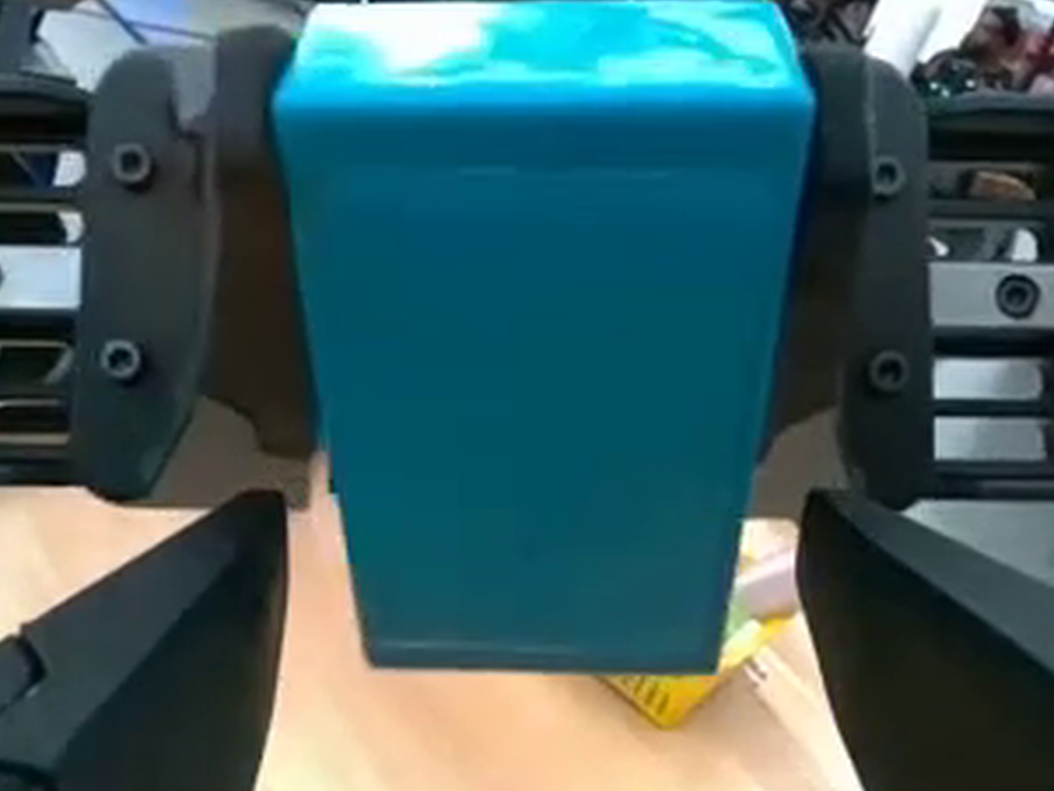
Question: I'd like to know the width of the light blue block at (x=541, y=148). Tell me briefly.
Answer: To grasp the light blue block at (x=541, y=148), the gripper must open about 3.9 cm.

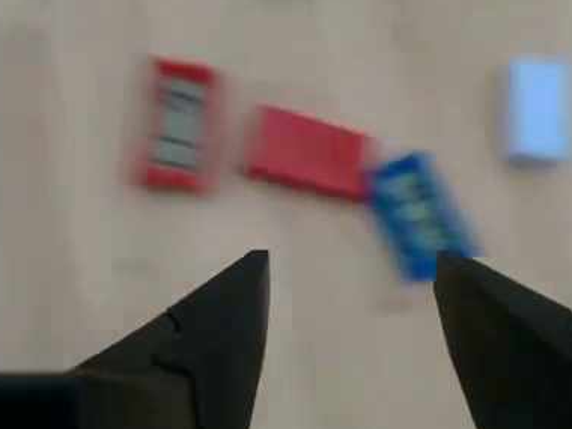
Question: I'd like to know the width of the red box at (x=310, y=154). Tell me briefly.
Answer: To grasp the red box at (x=310, y=154), the gripper must open about 3.5 cm.

